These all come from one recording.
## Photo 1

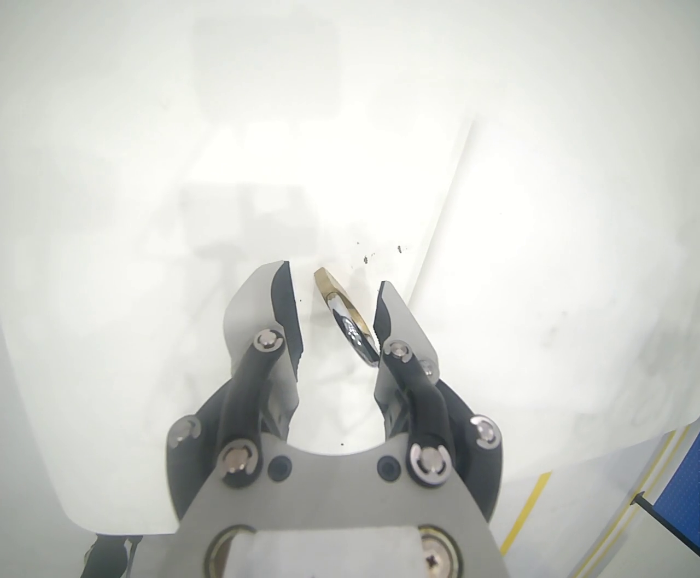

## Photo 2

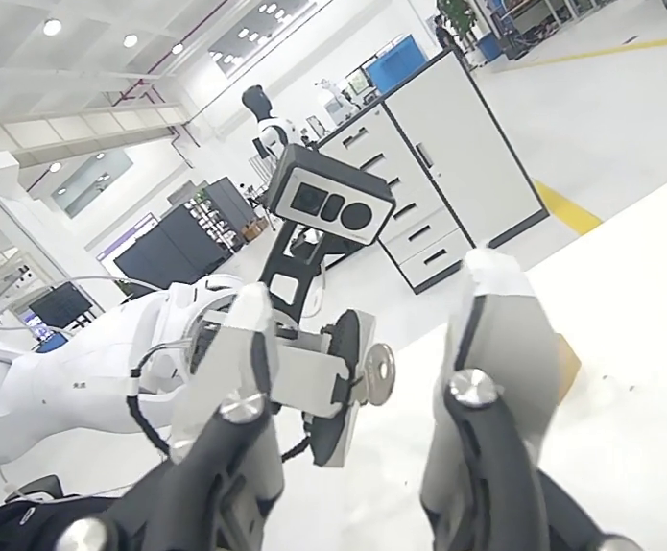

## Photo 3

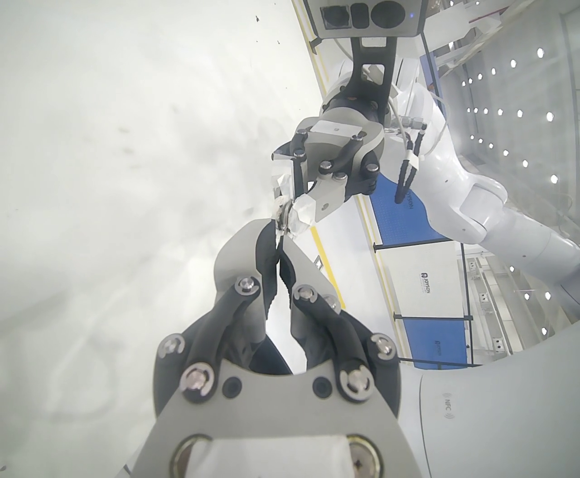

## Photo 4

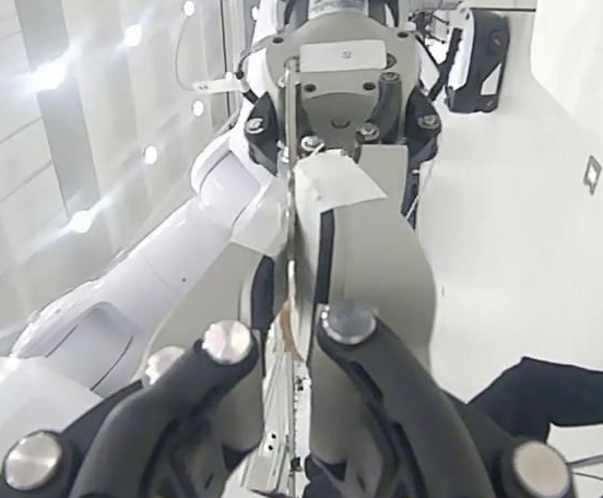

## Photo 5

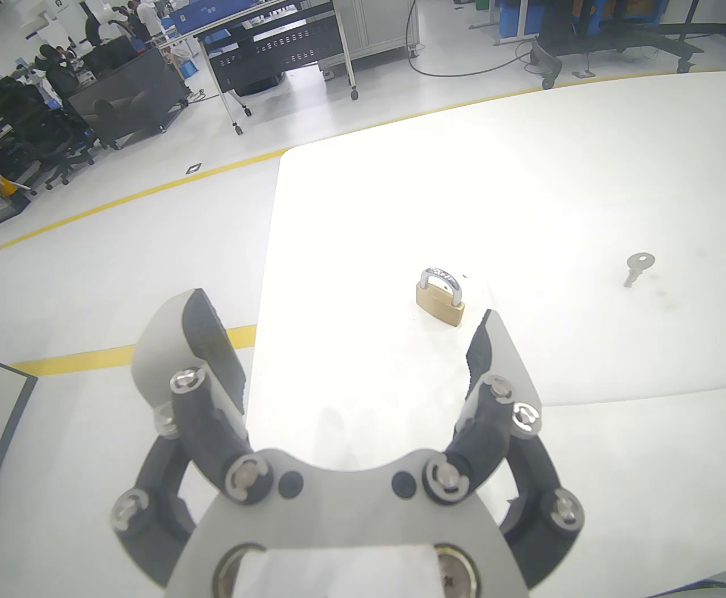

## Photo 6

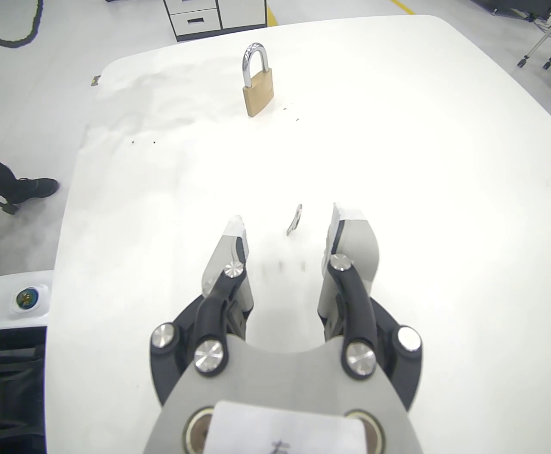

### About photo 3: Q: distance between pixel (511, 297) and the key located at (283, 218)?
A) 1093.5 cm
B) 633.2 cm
B) 633.2 cm

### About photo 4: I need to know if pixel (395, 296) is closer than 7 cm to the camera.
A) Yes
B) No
B) No

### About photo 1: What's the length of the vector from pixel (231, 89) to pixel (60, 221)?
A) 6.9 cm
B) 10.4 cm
B) 10.4 cm

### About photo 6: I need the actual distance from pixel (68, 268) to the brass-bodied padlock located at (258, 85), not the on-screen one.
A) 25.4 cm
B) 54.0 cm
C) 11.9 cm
A) 25.4 cm

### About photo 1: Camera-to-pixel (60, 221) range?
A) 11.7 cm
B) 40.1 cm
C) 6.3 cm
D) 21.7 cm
A) 11.7 cm

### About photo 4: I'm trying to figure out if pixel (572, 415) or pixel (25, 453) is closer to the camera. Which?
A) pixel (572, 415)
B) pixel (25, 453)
B) pixel (25, 453)

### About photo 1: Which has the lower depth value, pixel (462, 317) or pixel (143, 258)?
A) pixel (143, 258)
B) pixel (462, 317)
A) pixel (143, 258)

